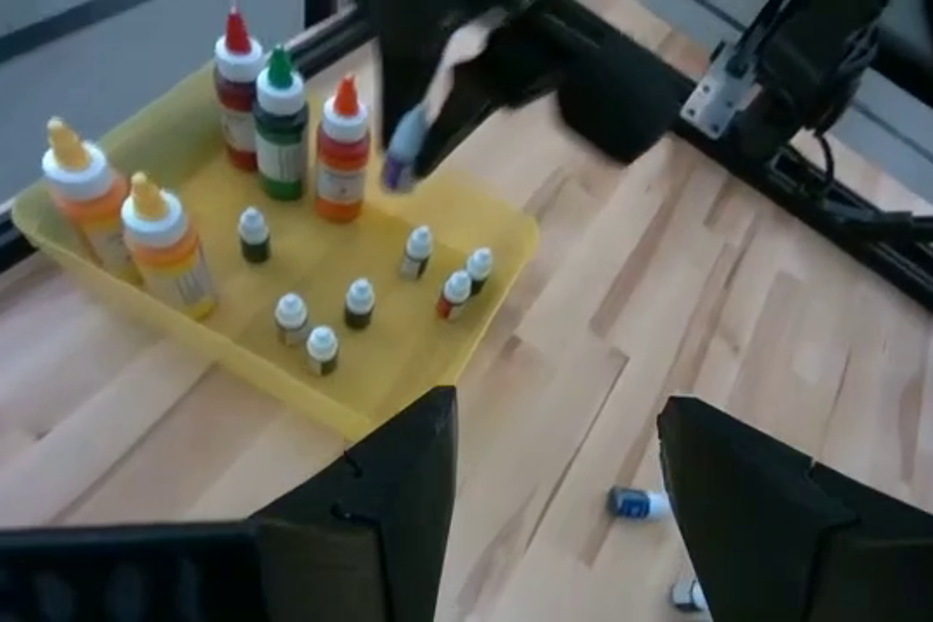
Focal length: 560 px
Robot, how far forward along the approach axis is the small food coloring bottle at x=88, y=189 from your fingertips? (Unit: mm) Answer in JSON.
=> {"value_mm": 192}
Robot, how far forward along the approach axis is the white cap at x=289, y=308 from your fingertips? (Unit: mm) Answer in JSON.
=> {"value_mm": 221}
Robot, how far forward along the approach axis is the yellow tray at x=408, y=355 from your fingertips? (Unit: mm) Answer in JSON.
=> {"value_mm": 263}
For alignment with the small food coloring bottle at x=88, y=189, how should the TCP move across and up or down in its own frame? (Unit: mm) Answer in JSON. Positive means right and up.
=> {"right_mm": -229, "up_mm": 20}
Compared with the jaws, is the white cap at x=289, y=308 on the left or the right? Answer in JSON.
=> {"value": "left"}
Should the end effector go left or right so it's aligned with the yellow tray at x=408, y=355? Answer in JSON.
=> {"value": "left"}
